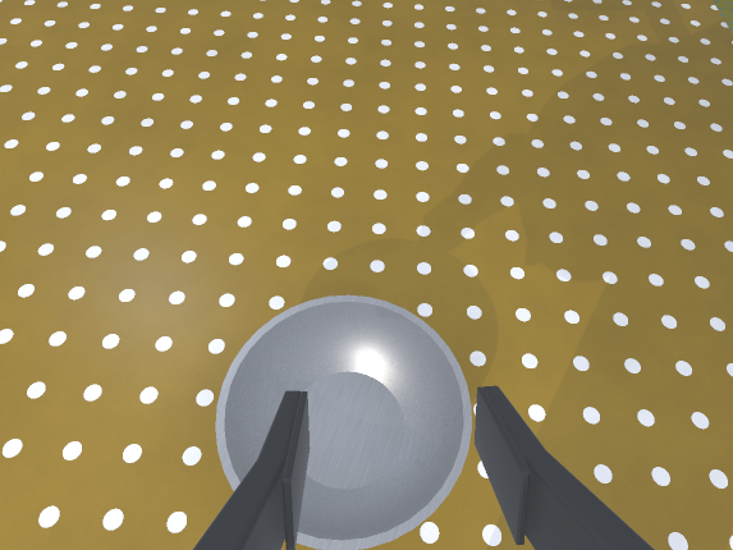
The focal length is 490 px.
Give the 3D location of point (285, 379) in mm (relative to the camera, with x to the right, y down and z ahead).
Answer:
(-33, 43, 204)

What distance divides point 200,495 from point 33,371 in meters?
0.09

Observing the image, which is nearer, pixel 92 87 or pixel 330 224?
pixel 330 224

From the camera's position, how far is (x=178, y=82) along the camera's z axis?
12.52 inches

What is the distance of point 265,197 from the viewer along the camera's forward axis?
26.9 centimetres

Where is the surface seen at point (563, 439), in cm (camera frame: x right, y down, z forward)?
(8.2, 6.9, 20.3)

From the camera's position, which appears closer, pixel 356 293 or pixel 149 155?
pixel 356 293

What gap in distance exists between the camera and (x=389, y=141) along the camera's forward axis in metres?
0.29

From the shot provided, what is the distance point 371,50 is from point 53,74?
0.683 ft

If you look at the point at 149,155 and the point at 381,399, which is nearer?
the point at 381,399

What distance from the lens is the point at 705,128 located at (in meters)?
0.31

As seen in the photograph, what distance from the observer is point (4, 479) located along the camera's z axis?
0.19 m

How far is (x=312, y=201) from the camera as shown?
268mm

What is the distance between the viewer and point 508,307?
0.773 feet

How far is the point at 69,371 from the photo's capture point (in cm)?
21.5

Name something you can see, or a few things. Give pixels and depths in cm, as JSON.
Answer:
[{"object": "bowl", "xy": [357, 416], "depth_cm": 20.3}]

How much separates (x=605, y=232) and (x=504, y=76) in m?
0.14

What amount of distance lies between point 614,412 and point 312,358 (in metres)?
0.13
